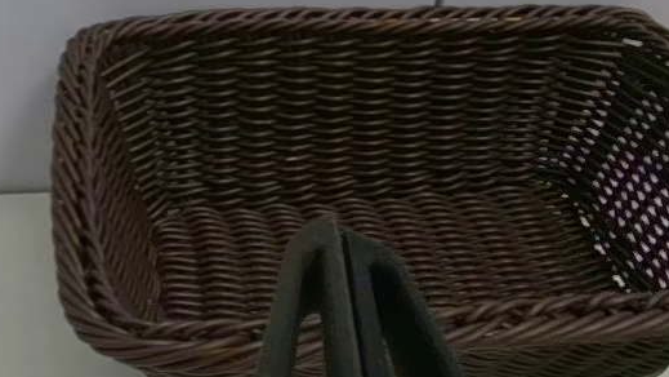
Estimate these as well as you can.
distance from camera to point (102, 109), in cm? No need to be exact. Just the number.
37
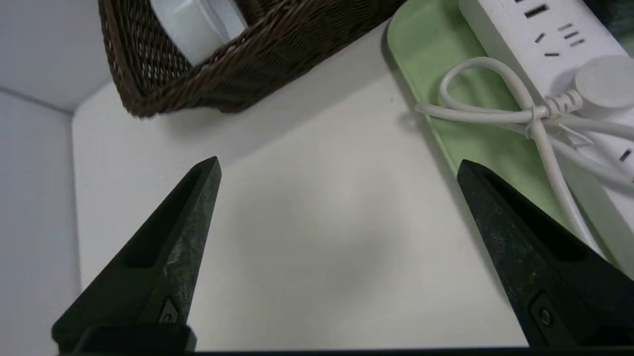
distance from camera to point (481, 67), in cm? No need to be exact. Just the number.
24
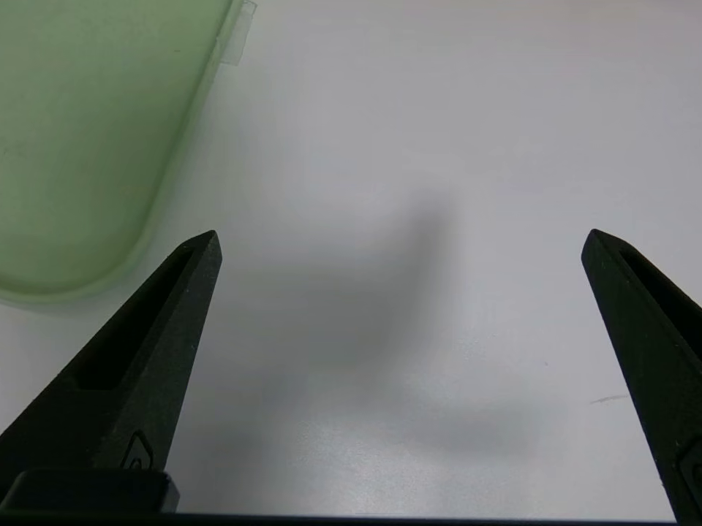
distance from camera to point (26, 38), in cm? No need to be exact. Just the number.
18
